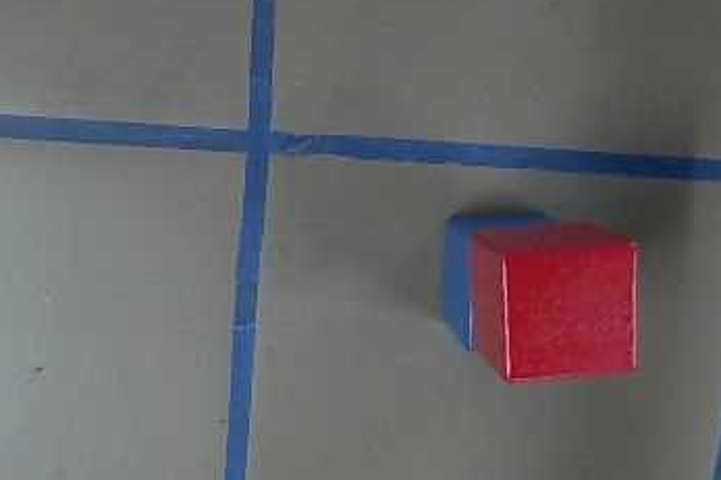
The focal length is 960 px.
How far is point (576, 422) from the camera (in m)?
0.461
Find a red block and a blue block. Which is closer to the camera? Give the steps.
Red block: pixel (555, 285), depth: about 34.6 cm
Blue block: pixel (458, 300), depth: about 41.5 cm
Comparison: 34.6 < 41.5
Closer to the camera: red block
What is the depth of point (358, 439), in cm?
45.8
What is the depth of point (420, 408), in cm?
45.6
